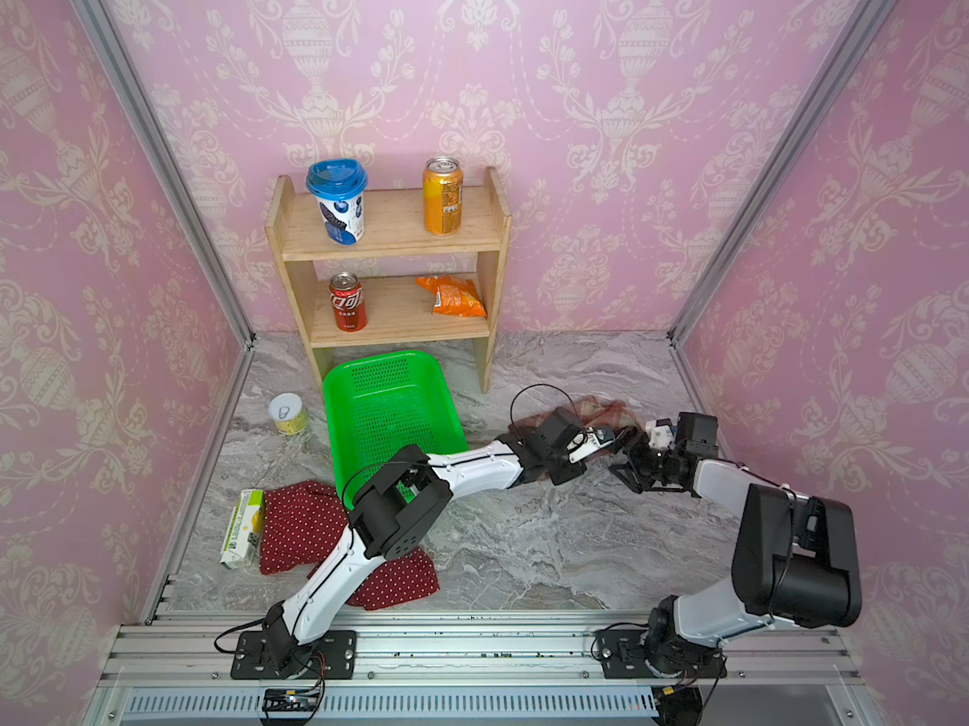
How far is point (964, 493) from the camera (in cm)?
58.8
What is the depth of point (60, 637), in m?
0.666
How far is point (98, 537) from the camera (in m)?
0.756
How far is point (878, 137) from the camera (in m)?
0.704
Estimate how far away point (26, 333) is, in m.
0.611
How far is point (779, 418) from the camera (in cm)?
92.3
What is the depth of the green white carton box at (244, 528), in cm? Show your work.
Opposite edges: (237, 569), (250, 487)
True span ≈ 15.0 cm
Span in the image = √((250 − 237)² + (569 − 487)²) = 83 px
Focal length ≈ 450 px
Depth = focal length × true span / span in the image = 450 × 15.0 / 83 = 81.3 cm
